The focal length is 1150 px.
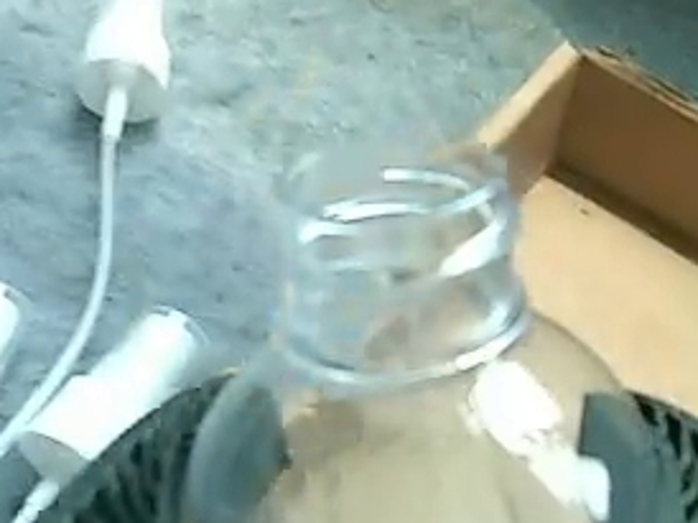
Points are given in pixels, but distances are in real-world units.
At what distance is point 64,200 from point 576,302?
133 mm

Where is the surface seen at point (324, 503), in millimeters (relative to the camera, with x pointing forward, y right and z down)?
(104, -2, 21)

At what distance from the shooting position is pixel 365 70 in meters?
0.340

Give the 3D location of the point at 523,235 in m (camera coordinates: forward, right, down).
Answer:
(0.308, 0.047, -0.007)

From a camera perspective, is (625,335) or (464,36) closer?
(625,335)

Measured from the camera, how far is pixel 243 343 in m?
0.280

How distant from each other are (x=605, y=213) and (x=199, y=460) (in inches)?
9.01

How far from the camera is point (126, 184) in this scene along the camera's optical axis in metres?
0.303

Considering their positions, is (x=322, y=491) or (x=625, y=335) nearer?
(x=322, y=491)

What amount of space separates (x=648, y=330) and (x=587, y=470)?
20.0 centimetres

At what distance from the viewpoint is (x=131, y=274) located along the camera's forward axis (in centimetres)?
28.8

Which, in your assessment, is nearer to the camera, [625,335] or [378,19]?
[625,335]

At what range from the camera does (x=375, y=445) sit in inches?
4.15

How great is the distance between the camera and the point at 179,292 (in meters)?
0.286

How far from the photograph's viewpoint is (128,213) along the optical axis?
298mm

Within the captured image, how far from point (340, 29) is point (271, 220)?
0.077 meters

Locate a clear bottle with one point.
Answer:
(398,519)

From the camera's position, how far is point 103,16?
1.035 feet
